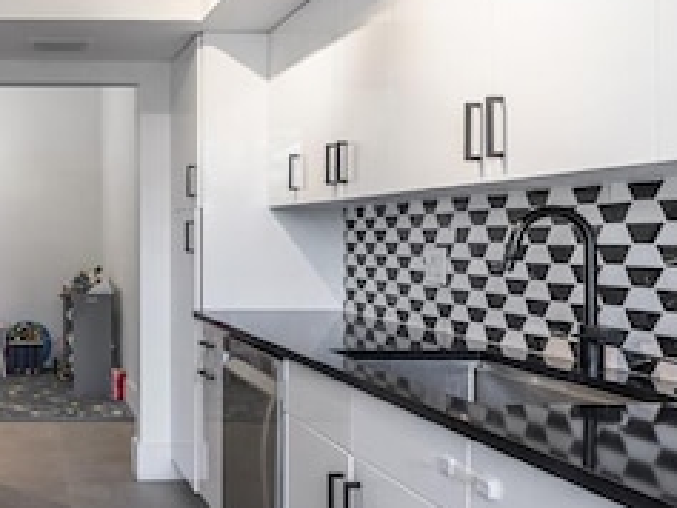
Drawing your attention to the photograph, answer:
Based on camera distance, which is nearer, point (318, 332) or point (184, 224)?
point (318, 332)

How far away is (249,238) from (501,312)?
4.67 ft

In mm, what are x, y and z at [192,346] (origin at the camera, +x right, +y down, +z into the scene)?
(-712, 446, 3982)

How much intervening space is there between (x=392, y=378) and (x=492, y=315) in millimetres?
688

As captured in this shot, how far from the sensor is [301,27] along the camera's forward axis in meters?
3.35

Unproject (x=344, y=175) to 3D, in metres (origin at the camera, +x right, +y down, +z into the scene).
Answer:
(0.00, -0.26, 2.88)

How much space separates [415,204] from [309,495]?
3.81 feet

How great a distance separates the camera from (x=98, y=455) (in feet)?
14.8

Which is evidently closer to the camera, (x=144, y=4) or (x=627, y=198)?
(x=627, y=198)

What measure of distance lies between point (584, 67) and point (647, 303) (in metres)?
0.58

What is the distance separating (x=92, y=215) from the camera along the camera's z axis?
7.30 metres

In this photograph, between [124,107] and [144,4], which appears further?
[124,107]

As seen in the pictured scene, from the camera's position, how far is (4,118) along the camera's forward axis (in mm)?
7019

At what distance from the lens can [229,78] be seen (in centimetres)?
370

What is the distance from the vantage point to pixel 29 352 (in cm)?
673

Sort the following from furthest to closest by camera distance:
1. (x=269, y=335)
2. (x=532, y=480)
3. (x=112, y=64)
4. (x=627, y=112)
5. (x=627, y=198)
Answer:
(x=112, y=64) > (x=269, y=335) > (x=627, y=198) > (x=627, y=112) > (x=532, y=480)

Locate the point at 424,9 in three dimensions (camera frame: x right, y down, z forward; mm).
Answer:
(208, -668, 2408)

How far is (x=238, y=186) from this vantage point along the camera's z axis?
3.69 m

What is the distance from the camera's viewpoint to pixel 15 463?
420 cm

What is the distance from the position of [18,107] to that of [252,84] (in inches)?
164

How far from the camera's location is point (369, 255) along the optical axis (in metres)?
3.49

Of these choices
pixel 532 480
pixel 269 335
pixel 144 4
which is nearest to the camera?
pixel 532 480

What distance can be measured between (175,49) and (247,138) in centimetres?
69
